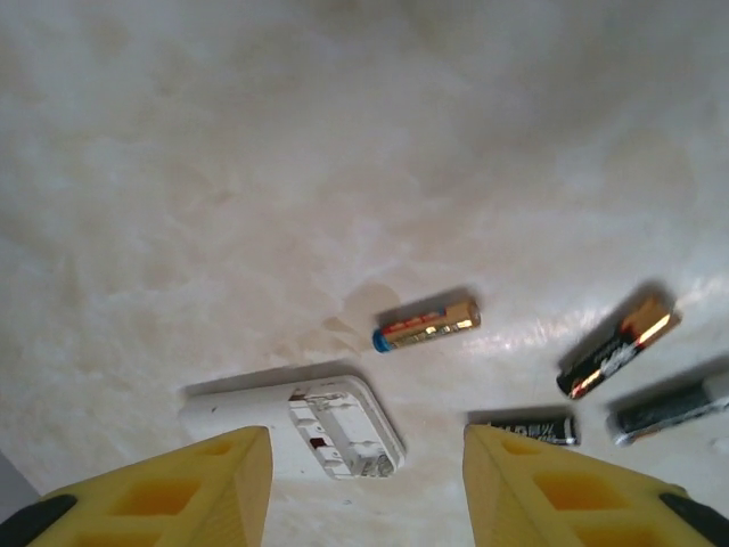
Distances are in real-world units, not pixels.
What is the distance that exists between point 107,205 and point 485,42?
18.5 centimetres

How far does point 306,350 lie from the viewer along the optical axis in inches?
8.03

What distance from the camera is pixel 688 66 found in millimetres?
105

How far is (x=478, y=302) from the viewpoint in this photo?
15.7 centimetres

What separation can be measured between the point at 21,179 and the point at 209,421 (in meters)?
0.16

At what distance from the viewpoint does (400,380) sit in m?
0.19

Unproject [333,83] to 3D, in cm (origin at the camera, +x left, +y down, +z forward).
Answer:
(1.0, -6.2, 14.1)

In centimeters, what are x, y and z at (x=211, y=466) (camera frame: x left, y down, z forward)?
(2.5, 3.0, 7.2)

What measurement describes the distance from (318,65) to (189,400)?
0.20 meters

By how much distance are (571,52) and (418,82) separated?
0.134 ft

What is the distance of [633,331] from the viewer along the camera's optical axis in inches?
5.15

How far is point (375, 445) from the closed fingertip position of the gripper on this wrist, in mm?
123

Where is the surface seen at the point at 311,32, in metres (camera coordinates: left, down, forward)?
(0.016, -0.075, 0.136)

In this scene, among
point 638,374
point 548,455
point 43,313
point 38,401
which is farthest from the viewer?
point 38,401

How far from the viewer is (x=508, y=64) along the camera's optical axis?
0.12 metres

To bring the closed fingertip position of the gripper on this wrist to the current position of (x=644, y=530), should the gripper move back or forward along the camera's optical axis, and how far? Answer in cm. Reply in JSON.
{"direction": "back", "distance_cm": 3.6}

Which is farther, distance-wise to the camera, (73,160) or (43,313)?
(43,313)

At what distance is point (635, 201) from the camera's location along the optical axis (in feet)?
0.40

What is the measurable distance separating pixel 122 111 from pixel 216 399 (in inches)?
5.66

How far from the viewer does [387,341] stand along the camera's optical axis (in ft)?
0.56

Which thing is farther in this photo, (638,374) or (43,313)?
(43,313)

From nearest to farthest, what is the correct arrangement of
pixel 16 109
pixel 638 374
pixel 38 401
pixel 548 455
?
pixel 548 455 < pixel 638 374 < pixel 16 109 < pixel 38 401

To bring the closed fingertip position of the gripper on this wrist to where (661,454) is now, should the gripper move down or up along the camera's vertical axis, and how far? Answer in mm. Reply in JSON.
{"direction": "down", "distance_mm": 26}

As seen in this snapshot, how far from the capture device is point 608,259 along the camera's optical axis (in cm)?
13.2

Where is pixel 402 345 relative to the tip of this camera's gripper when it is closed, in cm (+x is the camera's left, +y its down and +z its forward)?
(-1.4, -1.0, 7.8)

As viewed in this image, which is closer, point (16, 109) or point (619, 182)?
point (619, 182)

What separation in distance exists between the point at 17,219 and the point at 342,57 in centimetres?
22.4
